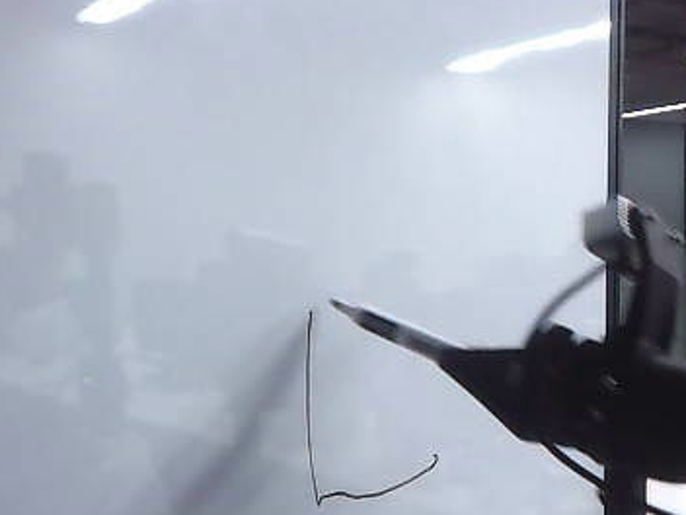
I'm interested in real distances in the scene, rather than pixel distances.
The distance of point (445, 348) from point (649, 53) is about 348.5 cm.
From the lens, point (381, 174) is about 58.4 cm away.
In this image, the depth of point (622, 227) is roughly 41.5 cm.
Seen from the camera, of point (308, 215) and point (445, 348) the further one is point (308, 215).
